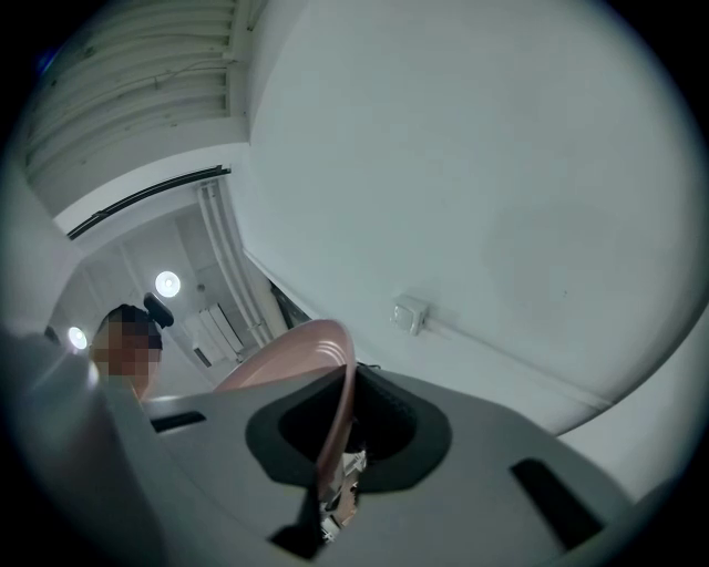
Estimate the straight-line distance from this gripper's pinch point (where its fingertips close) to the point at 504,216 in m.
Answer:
0.314

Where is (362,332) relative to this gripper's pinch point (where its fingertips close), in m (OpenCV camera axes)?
(0.039, 0.151, 0.564)

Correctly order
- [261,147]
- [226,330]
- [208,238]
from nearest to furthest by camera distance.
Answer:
[261,147] < [208,238] < [226,330]

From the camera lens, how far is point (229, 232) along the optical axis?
2.742m

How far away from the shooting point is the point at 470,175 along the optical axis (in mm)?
220

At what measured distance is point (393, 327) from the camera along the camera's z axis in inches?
20.42

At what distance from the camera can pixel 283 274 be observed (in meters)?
1.247

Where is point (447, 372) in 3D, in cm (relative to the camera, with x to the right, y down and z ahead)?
(26.7, 26.0, 41.6)

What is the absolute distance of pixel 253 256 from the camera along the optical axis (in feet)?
7.002

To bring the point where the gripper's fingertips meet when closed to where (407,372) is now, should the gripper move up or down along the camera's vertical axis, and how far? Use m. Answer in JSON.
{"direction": "down", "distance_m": 0.271}

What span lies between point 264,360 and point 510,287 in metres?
0.402

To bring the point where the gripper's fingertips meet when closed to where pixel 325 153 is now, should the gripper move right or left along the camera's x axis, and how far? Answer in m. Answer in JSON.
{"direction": "left", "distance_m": 0.085}

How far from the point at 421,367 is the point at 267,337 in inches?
182.60

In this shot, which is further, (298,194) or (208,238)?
(208,238)

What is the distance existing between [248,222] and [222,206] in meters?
1.763

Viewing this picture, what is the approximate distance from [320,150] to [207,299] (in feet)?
14.701

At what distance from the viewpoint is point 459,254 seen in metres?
0.294

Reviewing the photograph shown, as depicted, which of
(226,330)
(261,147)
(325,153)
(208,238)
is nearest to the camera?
(325,153)

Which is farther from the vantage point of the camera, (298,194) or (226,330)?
(226,330)

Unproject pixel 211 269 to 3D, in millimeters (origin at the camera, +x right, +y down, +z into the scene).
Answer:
(-3252, -311, 3084)

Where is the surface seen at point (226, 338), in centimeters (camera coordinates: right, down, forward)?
(-346.0, 148.2, 373.4)

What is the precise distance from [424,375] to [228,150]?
1684 mm

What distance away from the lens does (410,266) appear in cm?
39.3

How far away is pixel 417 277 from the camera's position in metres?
0.390

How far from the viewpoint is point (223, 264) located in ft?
9.389

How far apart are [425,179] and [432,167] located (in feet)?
0.088

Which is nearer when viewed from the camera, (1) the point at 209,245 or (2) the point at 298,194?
(2) the point at 298,194
